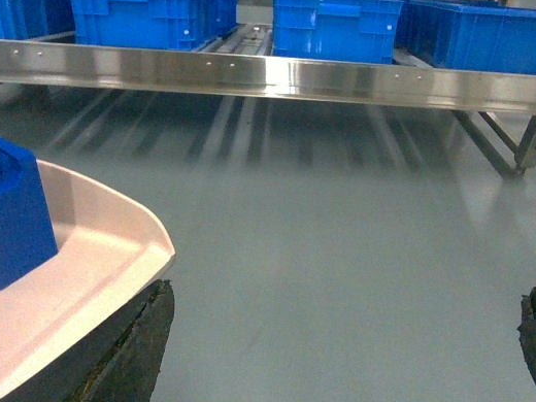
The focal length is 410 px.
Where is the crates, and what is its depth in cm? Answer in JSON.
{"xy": [338, 25], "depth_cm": 106.3}
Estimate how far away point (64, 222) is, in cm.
29.1
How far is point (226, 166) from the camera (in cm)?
117.2
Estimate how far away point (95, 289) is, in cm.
25.3
